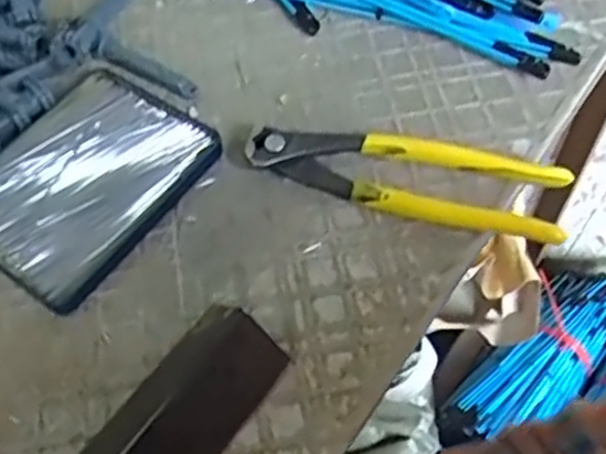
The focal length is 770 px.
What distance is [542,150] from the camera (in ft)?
1.358

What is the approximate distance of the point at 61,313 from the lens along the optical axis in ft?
1.219

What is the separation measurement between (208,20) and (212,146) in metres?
0.105

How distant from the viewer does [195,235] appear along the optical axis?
0.395m

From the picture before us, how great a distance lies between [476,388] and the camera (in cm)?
93.1

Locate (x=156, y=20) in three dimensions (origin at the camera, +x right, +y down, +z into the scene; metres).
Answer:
(-0.093, -0.130, 0.479)

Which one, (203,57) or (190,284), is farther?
(203,57)

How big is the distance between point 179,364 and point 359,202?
125 millimetres

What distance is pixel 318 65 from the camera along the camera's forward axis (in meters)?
0.457

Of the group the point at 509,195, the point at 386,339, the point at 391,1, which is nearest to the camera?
the point at 386,339

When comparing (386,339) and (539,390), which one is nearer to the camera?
(386,339)

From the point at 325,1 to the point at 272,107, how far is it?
0.278ft

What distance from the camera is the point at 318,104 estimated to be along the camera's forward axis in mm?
440

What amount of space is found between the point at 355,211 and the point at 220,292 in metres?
0.083

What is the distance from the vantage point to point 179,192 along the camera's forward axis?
408 millimetres

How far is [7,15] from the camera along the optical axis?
0.458 m

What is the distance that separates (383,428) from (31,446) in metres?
0.663

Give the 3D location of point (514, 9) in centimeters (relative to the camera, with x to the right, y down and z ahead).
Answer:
(12.4, -12.7, 45.1)

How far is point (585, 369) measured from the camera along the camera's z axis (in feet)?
3.161

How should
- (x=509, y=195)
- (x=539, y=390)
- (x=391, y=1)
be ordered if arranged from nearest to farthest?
(x=509, y=195) → (x=391, y=1) → (x=539, y=390)

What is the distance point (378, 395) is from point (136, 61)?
241 mm

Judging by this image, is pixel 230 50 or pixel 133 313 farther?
pixel 230 50

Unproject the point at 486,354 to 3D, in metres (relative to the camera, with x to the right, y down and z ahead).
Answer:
(0.225, 0.157, 0.958)
